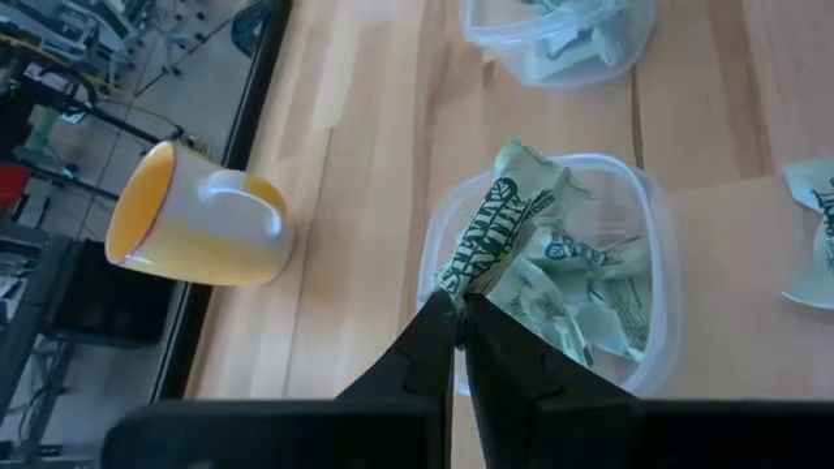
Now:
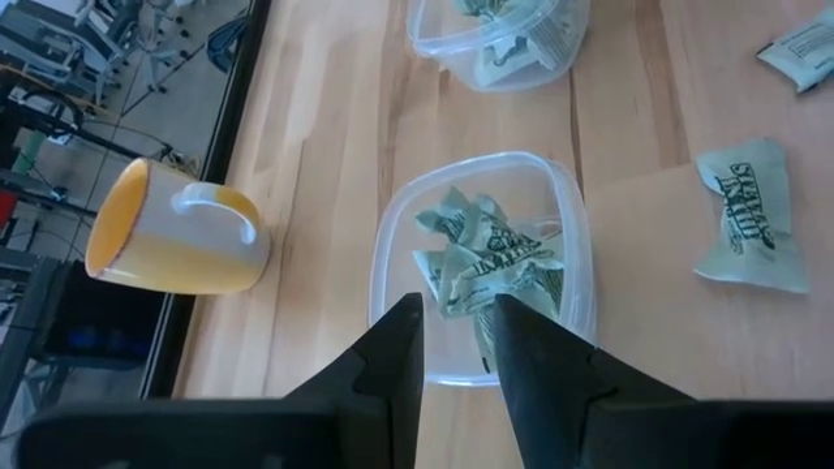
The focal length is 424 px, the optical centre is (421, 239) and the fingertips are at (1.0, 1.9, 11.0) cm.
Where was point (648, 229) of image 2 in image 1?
[725, 245]
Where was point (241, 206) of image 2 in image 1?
[269, 196]
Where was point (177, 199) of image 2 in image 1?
[204, 187]
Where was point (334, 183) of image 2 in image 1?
[365, 173]
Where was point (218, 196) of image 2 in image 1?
[245, 184]
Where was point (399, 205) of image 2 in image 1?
[451, 204]
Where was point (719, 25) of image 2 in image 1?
[812, 24]
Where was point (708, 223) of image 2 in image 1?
[798, 242]
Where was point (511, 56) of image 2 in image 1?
[567, 50]
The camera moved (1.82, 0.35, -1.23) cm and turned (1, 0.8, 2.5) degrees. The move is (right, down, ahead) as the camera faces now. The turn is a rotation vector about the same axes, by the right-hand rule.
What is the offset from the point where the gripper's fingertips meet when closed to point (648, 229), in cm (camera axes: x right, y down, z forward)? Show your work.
Same point in image 1: (725, 245)
Lens distortion: small
With the camera's turn undone = (725, 245) rotated by (-1, -0.8, -2.5) degrees = (716, 239)
Shift in x = 716 − 648 = 68 px
Pixels from centre = 716 − 421 = 295 px
Depth = (focal length × move right − pixels from centre × move ahead) ÷ shift = (424 × 1.82 − 295 × (-1.23)) ÷ 68 = (771.68 − (-362.85)) ÷ 68 = 1134.53 ÷ 68 = 16.7 cm
Right of the camera = (x − centre x) × depth ÷ focal length = (648 − 421) × 16.7 ÷ 424 = 8.9 cm
Down from the camera = (y − centre y) × depth ÷ focal length = (229 − 239) × 16.7 ÷ 424 = -0.4 cm
From the fingertips = (right, down, depth) − fingertips = (8.9, -0.4, 16.7) − (1.0, 1.9, 11.0) = (7.9, -2.3, 5.7) cm
Between the fingers? no
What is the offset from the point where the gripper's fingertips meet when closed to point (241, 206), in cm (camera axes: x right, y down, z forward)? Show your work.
Same point in image 1: (269, 196)
Lens distortion: small
With the camera's turn undone = (269, 196) rotated by (-1, -0.8, -2.5) degrees = (261, 210)
Shift in x = 261 − 241 = 20 px
Pixels from centre = 261 − 421 = -160 px
Depth = (focal length × move right − pixels from centre × move ahead) ÷ shift = (424 × 1.82 − (-160) × (-1.23)) ÷ 20 = (771.68 − 196.8) ÷ 20 = 574.88 ÷ 20 = 28.7 cm
Right of the camera = (x − centre x) × depth ÷ focal length = (241 − 421) × 28.7 ÷ 424 = -12.2 cm
Down from the camera = (y − centre y) × depth ÷ focal length = (206 − 239) × 28.7 ÷ 424 = -2.2 cm
From the fingertips = (right, down, depth) − fingertips = (-12.2, -2.2, 28.7) − (1.0, 1.9, 11.0) = (-13.2, -4.1, 17.7) cm
Between the fingers? no
